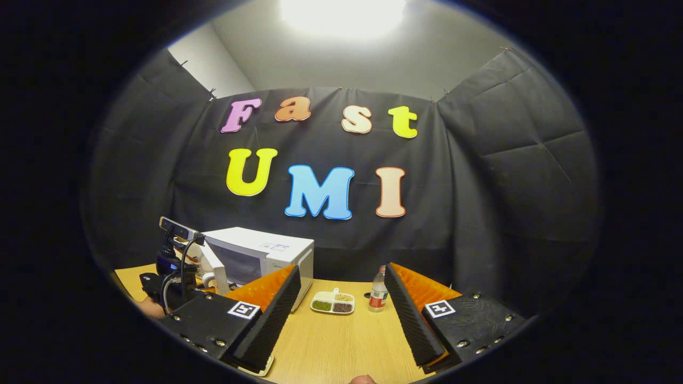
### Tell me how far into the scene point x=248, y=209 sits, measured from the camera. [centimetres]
It's about 85.7cm away.

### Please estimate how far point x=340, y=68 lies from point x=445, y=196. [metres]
That's roughly 2.295m.

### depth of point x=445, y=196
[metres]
Roughly 0.793m from the viewpoint.

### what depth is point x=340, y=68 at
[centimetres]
173.4cm or so.

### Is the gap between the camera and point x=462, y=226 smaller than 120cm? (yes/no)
yes

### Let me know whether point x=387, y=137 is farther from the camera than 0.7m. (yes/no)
yes

